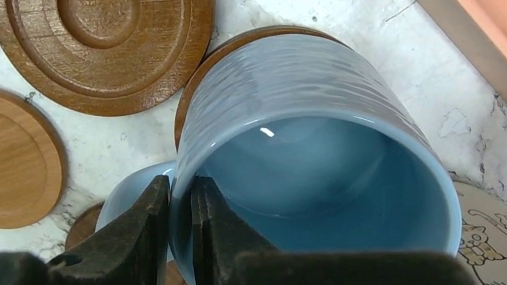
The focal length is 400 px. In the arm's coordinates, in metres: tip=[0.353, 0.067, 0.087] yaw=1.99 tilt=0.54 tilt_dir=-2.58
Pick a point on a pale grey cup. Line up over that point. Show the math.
Pale grey cup: at (310, 147)
Spot straight below the gripper: (181, 182)
Gap right in the image ≈ 0.060 m
Gap up in the image ≈ -0.008 m (measured parallel to the ground, though from here the point appears above the landing spot)
Image right, in the arm's axes = (cos(yaw), sin(yaw)) = (cos(1.99), sin(1.99)) = (-0.407, 0.913)
Image up, in the arm's axes = (-sin(yaw), cos(yaw)) = (-0.913, -0.407)
Move = gap right × image right + gap up × image up = 0.060 × (-0.407, 0.913) + (-0.008) × (-0.913, -0.407) = (-0.017, 0.058) m
New position = tip + move = (0.353, 0.067) + (-0.017, 0.058) = (0.336, 0.125) m
Distance to move = √((-0.017)² + 0.058²) = 0.060 m
Lined up already (within 0.02 m)? 0.060 ≥ 0.02, so no
